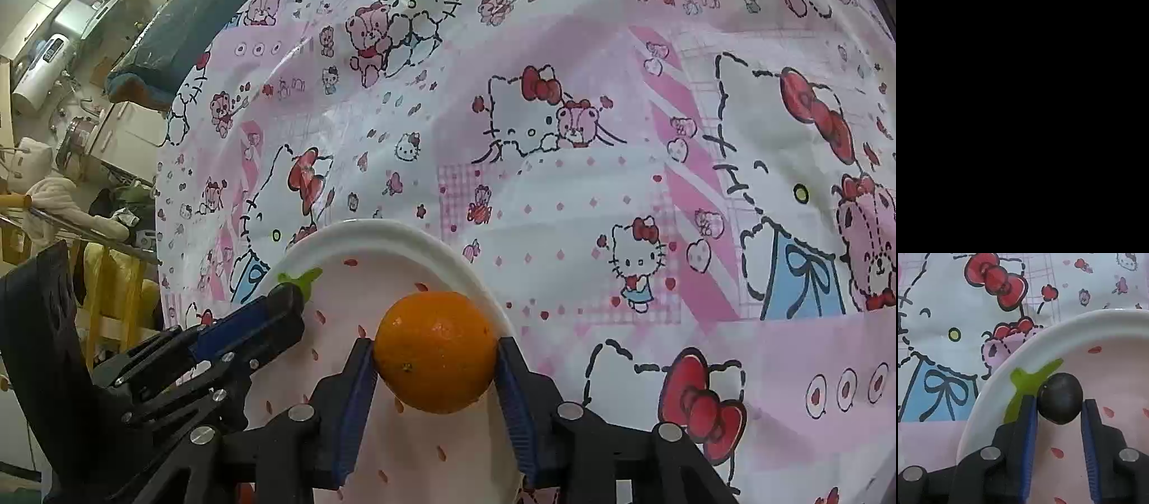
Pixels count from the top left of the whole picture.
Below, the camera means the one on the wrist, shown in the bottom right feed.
[request] For a two-finger grasp, how wide is the small dark round fruit at <1060, 397>?
[reply] 2.4 cm.
[request] Compute the norm of the vector from the plate at <1139, 328> to the small dark round fruit at <1060, 397>.
[reply] 7.5 cm.
[request] The plate at <1139, 328> or the small dark round fruit at <1060, 397>, which one's closer?
[reply] The small dark round fruit.
